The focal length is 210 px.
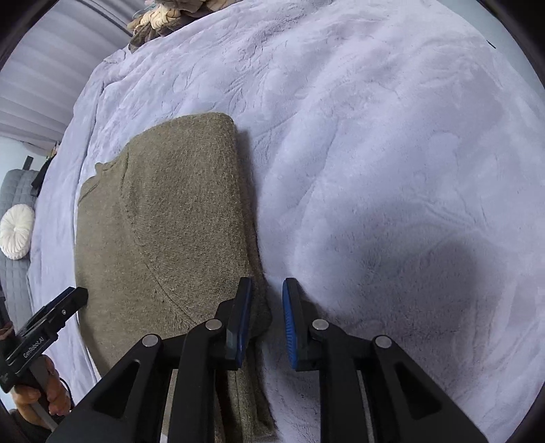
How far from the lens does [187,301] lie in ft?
0.371

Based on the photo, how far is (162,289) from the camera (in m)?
0.120

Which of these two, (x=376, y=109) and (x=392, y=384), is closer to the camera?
(x=392, y=384)

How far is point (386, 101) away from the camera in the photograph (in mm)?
80

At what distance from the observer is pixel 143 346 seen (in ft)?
0.197

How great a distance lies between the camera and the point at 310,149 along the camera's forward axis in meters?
0.105

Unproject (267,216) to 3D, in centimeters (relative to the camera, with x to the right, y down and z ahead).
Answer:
(-0.1, -0.8, 11.7)

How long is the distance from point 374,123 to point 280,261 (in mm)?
87

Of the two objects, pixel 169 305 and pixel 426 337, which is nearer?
pixel 426 337

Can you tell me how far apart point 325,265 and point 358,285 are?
1.9cm

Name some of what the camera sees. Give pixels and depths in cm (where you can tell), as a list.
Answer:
- sweater (170,222): 12.4 cm
- white round cushion (17,232)

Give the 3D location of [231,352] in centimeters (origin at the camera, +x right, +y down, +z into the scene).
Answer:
(-1.4, 4.4, 6.6)

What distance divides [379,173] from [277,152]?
6.0 centimetres

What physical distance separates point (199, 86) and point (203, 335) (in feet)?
0.636

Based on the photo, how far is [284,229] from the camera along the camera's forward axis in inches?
4.36

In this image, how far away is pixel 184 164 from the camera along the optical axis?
0.419ft

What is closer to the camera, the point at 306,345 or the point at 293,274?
the point at 306,345

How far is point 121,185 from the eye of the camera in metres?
0.150
